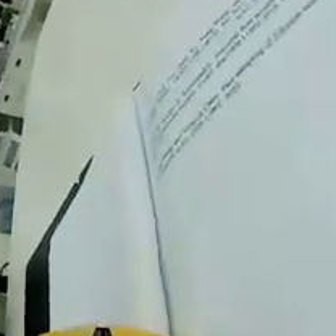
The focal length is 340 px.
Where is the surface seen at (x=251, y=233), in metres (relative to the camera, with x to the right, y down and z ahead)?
(0.024, 0.018, 0.093)

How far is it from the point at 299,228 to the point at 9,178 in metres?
3.482

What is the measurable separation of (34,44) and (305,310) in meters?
2.628

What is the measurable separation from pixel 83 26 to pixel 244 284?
1.262 feet

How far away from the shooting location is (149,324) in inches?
4.84

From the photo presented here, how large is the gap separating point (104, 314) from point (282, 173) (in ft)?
0.404

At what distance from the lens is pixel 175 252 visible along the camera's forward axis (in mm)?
120

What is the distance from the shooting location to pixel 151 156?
150 mm

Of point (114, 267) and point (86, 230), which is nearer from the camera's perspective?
point (114, 267)

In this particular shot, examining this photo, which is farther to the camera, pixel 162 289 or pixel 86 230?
pixel 86 230

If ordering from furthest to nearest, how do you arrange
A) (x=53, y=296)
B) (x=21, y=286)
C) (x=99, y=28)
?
(x=21, y=286), (x=99, y=28), (x=53, y=296)

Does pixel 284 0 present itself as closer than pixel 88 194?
Yes

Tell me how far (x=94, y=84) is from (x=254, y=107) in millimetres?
211

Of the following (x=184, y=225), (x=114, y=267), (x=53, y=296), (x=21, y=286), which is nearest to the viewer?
(x=184, y=225)

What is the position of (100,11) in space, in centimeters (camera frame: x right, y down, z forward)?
(-6.3, -16.3, 32.4)

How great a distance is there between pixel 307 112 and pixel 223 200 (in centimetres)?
3.8

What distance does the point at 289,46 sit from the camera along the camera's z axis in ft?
0.307

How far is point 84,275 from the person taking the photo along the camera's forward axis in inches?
7.95

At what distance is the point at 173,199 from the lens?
0.129 m

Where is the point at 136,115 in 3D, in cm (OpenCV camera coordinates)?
(-1.6, -2.7, 17.2)

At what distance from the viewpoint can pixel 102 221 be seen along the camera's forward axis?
19.3 centimetres

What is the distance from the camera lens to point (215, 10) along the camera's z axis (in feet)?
0.423

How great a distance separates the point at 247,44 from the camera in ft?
0.359
